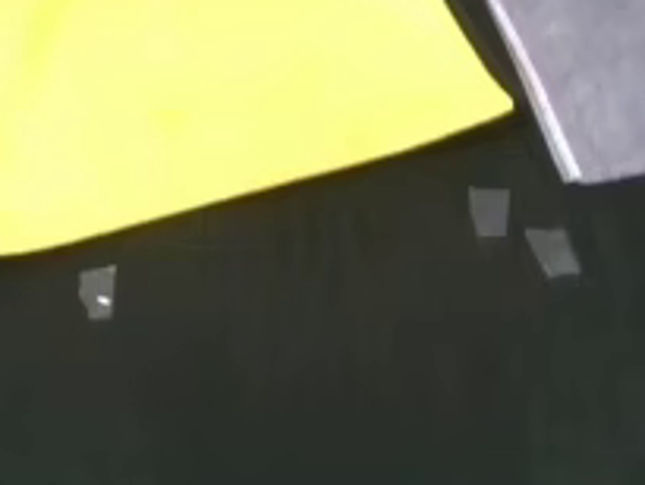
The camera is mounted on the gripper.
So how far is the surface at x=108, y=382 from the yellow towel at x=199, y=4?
Approx. 0.236 meters

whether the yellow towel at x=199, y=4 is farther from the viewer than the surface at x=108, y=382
Yes

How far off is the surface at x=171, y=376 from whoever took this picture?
Approx. 0.486 meters

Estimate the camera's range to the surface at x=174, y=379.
Approx. 0.487 meters

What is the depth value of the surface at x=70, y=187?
Approx. 0.524 meters

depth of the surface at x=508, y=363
Approx. 0.515 meters

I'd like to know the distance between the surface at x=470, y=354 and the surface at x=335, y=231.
Approx. 0.092 meters

